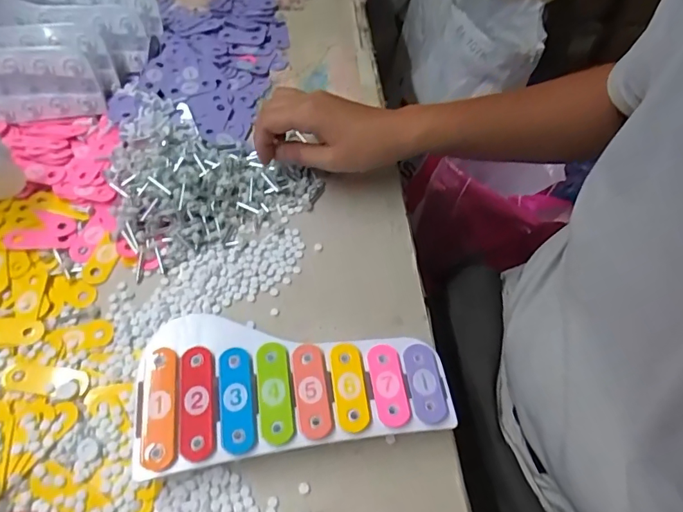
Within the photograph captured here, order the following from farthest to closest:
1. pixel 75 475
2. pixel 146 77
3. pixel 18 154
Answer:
1. pixel 146 77
2. pixel 18 154
3. pixel 75 475

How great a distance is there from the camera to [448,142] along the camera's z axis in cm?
45.3

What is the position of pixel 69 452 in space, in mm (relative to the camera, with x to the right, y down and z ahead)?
(-196, 142, 346)

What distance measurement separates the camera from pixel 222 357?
1.185ft

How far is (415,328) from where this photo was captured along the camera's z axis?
41.7 centimetres

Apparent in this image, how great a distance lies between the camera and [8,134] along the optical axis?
0.51 meters

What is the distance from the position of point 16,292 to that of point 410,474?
1.207ft

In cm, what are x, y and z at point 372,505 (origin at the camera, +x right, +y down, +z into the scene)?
(2.2, 17.8, 34.2)

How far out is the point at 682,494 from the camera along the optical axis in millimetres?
277

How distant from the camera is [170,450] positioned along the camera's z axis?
327 millimetres

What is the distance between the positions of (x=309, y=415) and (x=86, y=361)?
0.20m

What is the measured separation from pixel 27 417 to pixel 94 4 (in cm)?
46.8

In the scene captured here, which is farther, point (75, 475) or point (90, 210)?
point (90, 210)

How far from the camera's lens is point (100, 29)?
54.8 centimetres

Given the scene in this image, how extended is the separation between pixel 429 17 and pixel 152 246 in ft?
2.52

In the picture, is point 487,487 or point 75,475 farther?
point 487,487

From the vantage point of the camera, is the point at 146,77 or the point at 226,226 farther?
the point at 146,77

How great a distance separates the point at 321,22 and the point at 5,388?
1.863 feet

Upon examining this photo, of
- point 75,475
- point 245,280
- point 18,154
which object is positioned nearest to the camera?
point 75,475

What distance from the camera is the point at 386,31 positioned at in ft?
3.89

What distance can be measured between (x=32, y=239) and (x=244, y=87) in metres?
0.29

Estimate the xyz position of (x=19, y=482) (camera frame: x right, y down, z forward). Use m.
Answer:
(-0.225, 0.159, 0.336)

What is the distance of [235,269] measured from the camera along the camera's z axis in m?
0.45
